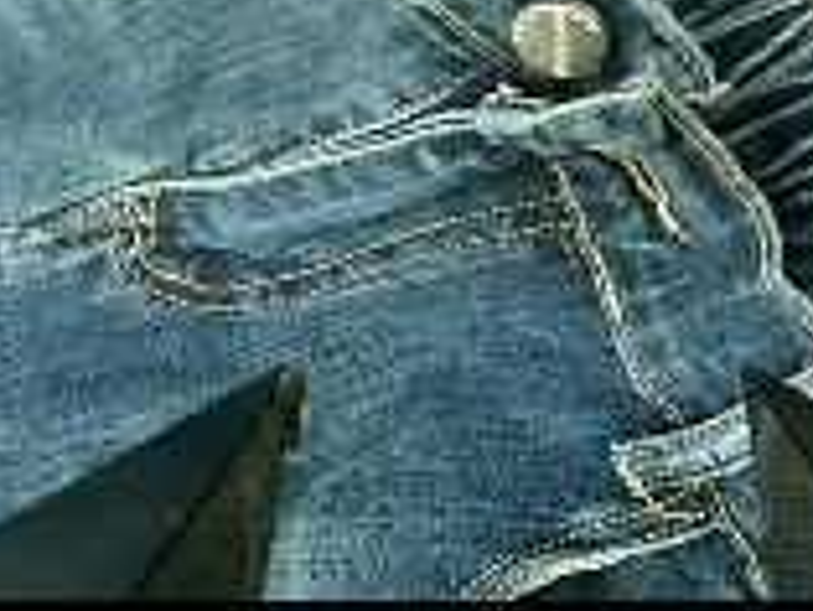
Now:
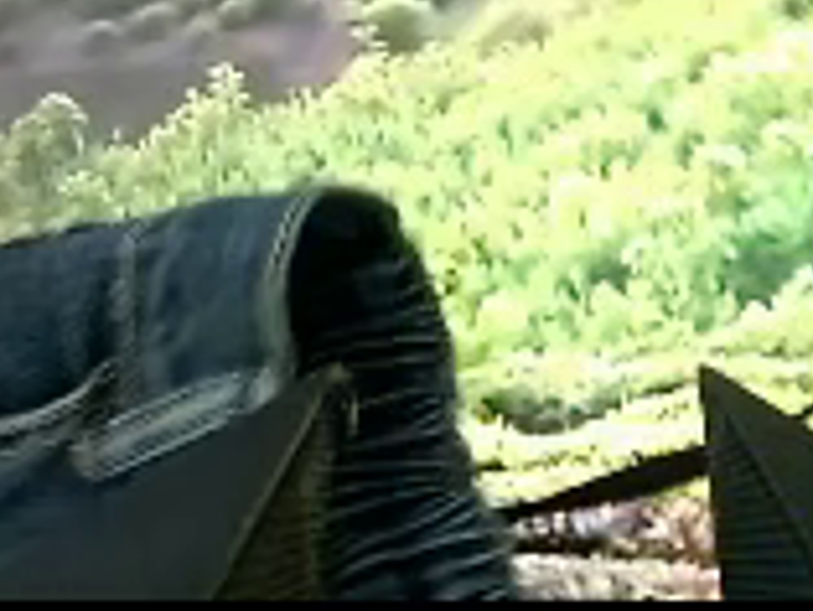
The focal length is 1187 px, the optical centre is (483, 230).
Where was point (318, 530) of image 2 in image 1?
on the gripper
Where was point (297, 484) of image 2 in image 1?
on the gripper
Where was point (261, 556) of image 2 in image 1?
on the gripper
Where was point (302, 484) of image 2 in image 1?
on the gripper
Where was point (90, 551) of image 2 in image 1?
on the gripper
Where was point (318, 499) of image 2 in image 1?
on the gripper
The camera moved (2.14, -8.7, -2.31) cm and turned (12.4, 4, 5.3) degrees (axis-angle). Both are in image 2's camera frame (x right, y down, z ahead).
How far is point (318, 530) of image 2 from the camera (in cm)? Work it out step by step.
Same point in image 1: it moves with the camera, so can't triangulate
Estimated depth ≈ 15.1 cm
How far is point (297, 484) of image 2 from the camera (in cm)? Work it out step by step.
Same point in image 1: it moves with the camera, so can't triangulate
Estimated depth ≈ 13.8 cm
